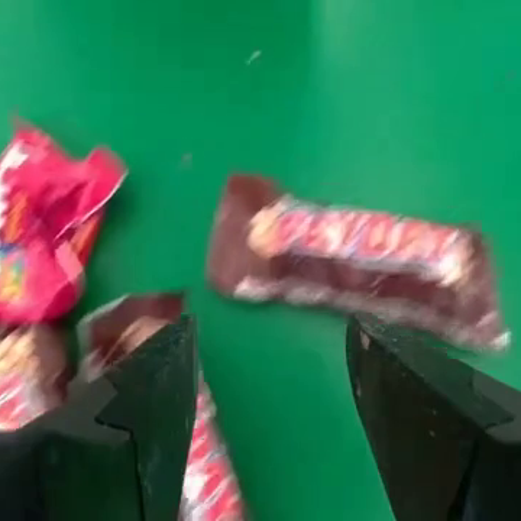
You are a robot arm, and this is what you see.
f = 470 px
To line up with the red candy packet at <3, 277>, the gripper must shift left.
